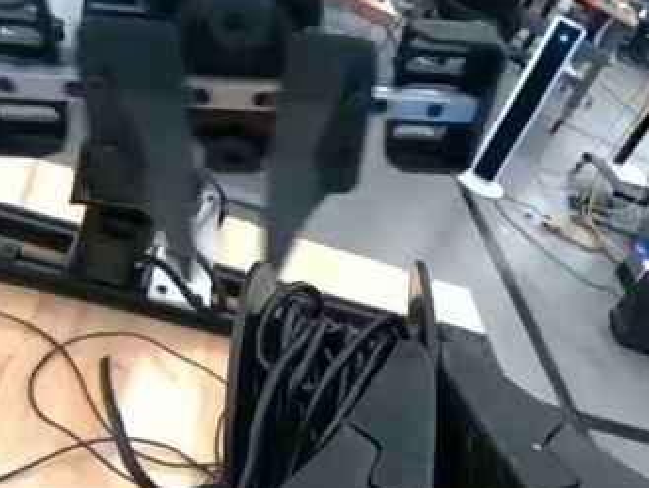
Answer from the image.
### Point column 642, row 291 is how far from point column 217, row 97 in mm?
About 2780 mm.

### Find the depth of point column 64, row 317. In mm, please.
About 502 mm.

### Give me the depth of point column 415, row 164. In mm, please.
About 253 mm.

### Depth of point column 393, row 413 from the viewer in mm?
About 75 mm.

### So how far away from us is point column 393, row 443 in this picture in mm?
About 67 mm.

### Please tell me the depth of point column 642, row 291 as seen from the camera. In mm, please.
About 2612 mm.

